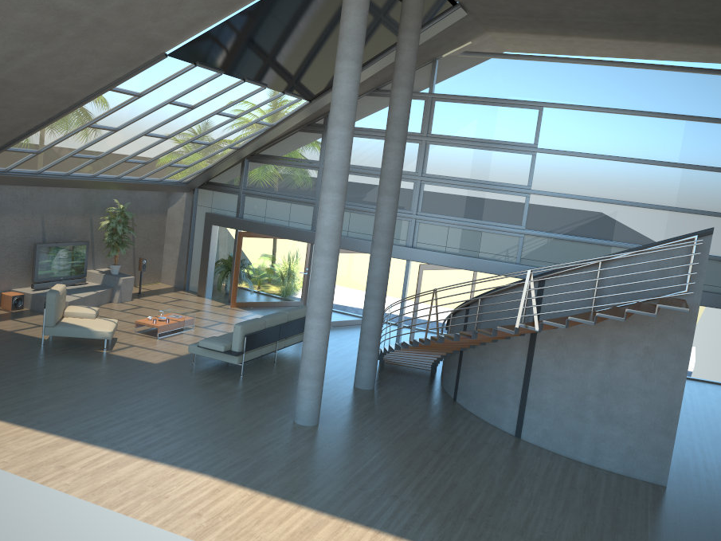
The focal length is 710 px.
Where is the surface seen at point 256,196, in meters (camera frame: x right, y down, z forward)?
(-2.69, -1.91, 18.17)

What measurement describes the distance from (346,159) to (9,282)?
9.38 metres

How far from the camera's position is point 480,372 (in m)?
11.9

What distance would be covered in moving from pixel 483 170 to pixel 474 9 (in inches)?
140

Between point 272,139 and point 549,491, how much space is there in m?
11.3

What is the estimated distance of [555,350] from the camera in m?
10.6

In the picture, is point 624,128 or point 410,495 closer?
point 410,495

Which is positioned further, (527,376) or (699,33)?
(699,33)

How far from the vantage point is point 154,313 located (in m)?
16.4

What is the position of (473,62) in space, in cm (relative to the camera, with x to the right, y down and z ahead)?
(248, -456, 1545)

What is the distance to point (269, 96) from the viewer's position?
564 inches

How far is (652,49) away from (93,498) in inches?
533

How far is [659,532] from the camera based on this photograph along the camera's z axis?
8477 mm

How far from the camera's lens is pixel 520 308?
9.56 m

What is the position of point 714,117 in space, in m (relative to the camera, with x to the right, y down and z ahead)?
(7.16, -3.10, 14.29)

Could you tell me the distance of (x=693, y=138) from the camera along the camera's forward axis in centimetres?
1440

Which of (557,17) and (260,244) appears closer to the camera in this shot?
(557,17)

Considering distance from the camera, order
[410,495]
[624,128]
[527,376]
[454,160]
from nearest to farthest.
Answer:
[410,495] < [527,376] < [624,128] < [454,160]

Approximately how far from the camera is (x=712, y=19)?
1207 cm

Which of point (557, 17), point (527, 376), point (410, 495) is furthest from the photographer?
point (557, 17)

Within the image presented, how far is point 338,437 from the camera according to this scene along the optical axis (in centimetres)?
1021

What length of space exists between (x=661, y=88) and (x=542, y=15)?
321 centimetres

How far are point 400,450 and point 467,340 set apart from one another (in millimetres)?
1926
